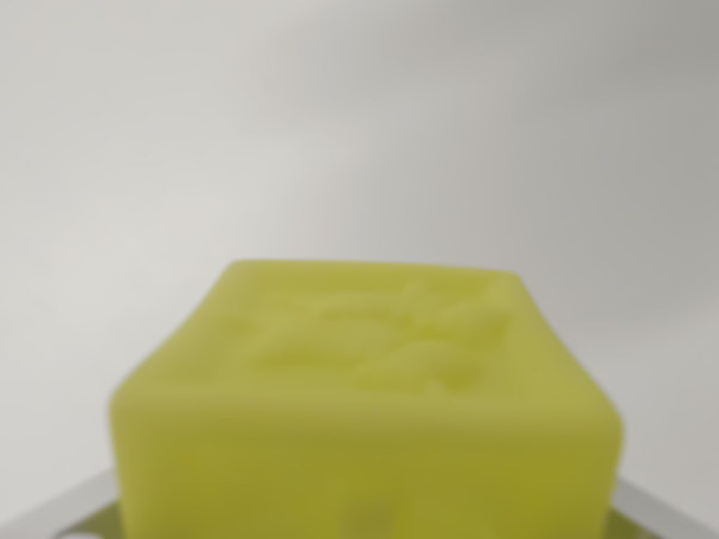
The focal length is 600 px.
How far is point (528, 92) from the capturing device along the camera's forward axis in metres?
0.295

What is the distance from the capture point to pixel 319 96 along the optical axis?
29.9cm

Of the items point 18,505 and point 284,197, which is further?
point 18,505

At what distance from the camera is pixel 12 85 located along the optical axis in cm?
30.4

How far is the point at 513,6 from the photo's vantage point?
283 millimetres

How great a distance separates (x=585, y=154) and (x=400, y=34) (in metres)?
0.111

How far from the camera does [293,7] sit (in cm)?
28.7

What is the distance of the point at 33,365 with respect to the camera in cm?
35.0

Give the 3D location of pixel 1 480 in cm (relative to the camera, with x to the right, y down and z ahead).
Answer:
(-21.9, 12.9, 37.5)

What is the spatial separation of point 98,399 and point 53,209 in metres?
0.113

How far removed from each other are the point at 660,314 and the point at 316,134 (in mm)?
210

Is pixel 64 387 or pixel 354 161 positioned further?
pixel 64 387

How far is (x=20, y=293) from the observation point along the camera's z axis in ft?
1.106

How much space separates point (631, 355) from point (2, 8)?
0.371 metres

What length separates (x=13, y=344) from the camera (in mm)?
347

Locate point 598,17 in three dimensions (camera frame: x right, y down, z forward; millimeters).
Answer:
(113, -120, 284)

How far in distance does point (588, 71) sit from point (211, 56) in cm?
18.4

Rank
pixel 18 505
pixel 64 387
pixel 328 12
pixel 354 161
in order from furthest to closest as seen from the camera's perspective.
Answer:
pixel 18 505 → pixel 64 387 → pixel 354 161 → pixel 328 12

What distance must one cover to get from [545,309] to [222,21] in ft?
0.731

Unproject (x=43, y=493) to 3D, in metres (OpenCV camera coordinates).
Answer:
(-0.195, 0.138, 0.376)

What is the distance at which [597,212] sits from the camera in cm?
31.3

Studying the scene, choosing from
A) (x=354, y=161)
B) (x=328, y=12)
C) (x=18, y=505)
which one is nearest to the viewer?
(x=328, y=12)

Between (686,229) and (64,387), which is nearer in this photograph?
(686,229)
